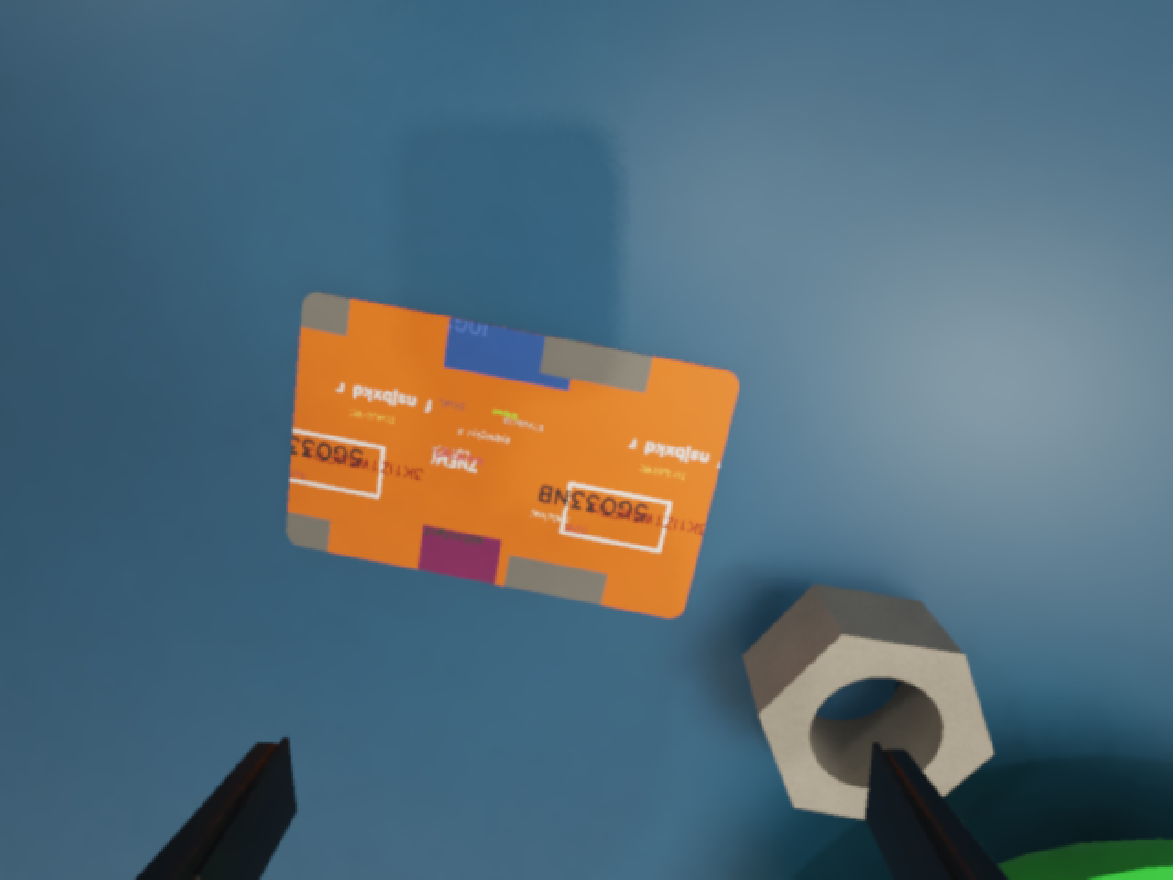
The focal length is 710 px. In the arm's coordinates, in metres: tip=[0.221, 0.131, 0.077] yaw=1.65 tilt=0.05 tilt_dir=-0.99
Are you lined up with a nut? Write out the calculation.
Nut: at (845, 651)
Spot straight below the gripper: (601, 546)
Gap right in the picture ≈ 0.045 m
Gap up in the picture ≈ -0.011 m
Picture right, in the arm's axes = (cos(yaw), sin(yaw)) = (cos(1.65), sin(1.65)) = (-0.079, 0.997)
Picture up, in the arm's axes = (-sin(yaw), cos(yaw)) = (-0.997, -0.079)
Move = gap right × picture right + gap up × picture up = 0.045 × (-0.079, 0.997) + (-0.011) × (-0.997, -0.079) = (0.007, 0.046) m
New position = tip + move = (0.221, 0.131) + (0.007, 0.046) = (0.228, 0.177) m
Length of the move = √(0.007² + 0.046²) = 0.047 m
Lined up (within 0.02 m)? 0.047 ≥ 0.02, so no
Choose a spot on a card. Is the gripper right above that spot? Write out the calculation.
Card: at (503, 453)
Spot straight below the gripper: (601, 546)
Gap right in the picture ≈ -0.020 m
Gap up in the picture ≈ 0.021 m
Picture right, in the arm's axes = (cos(yaw), sin(yaw)) = (cos(1.65), sin(1.65)) = (-0.079, 0.997)
Picture up, in the arm's axes = (-sin(yaw), cos(yaw)) = (-0.997, -0.079)
Move = gap right × picture right + gap up × picture up = -0.020 × (-0.079, 0.997) + 0.021 × (-0.997, -0.079) = (-0.019, -0.022) m
New position = tip + move = (0.221, 0.131) + (-0.019, -0.022) = (0.202, 0.109) m
Length of the move = √((-0.019)² + (-0.022)²) = 0.029 m
Lined up (within 0.02 m)? 0.029 ≥ 0.02, so no
